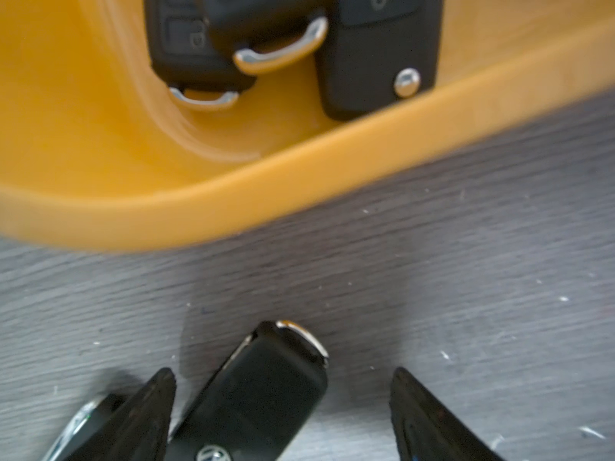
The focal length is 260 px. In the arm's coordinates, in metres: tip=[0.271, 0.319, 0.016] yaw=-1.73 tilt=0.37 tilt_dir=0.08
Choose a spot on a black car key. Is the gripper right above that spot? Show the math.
Black car key: pixel (263, 398)
Going straight down, the gripper lands at: (291, 379)
Gap right in the picture: about -0.008 m
Gap up in the picture: about 0.004 m
Picture right, in the arm's axes = (cos(yaw), sin(yaw)) = (cos(-1.73), sin(-1.73)) = (-0.159, -0.987)
Picture up, in the arm's axes = (-sin(yaw), cos(yaw)) = (0.987, -0.159)
Move = gap right * picture right + gap up * picture up = -0.008 * (-0.159, -0.987) + 0.004 * (0.987, -0.159) = (0.005, 0.007) m
Goal = tip + move = (0.271, 0.319) + (0.005, 0.007) = (0.276, 0.326) m
Length of the move = sqrt(0.005^2 + 0.007^2) = 0.009 m
Lined up (within 0.02 m)? 0.009 < 0.02, so yes
